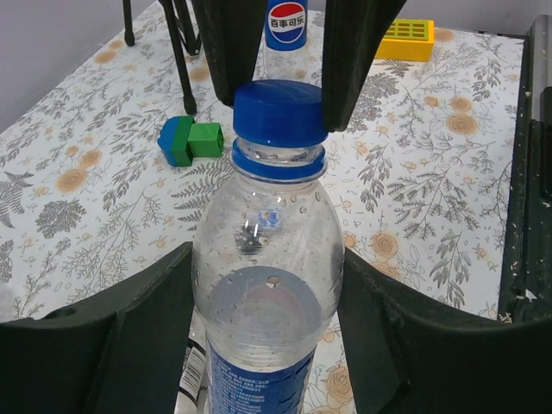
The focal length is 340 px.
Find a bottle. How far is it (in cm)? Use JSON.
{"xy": [267, 258], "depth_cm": 10.7}
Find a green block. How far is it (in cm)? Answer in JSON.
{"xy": [205, 140], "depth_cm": 43.0}
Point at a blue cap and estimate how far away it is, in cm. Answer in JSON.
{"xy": [277, 112], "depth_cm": 9.0}
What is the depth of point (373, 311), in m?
0.093
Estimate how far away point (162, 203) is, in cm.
41.9
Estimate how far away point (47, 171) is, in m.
0.468
